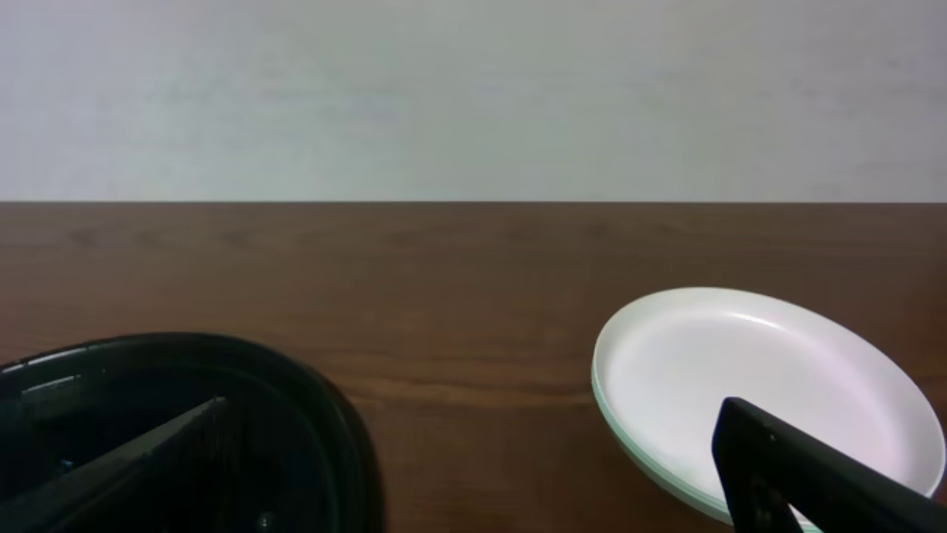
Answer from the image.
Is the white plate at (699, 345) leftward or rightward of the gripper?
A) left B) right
B
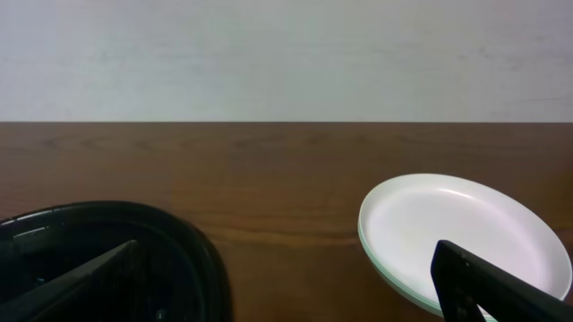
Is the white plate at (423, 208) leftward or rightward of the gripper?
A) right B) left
A
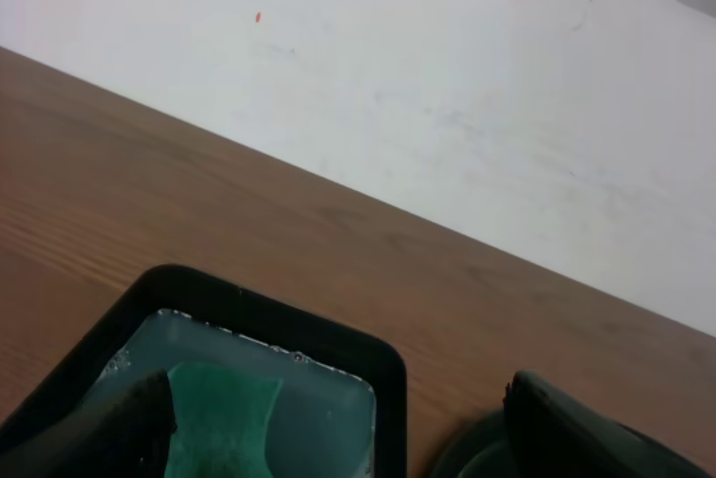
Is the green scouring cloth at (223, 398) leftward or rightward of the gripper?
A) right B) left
B
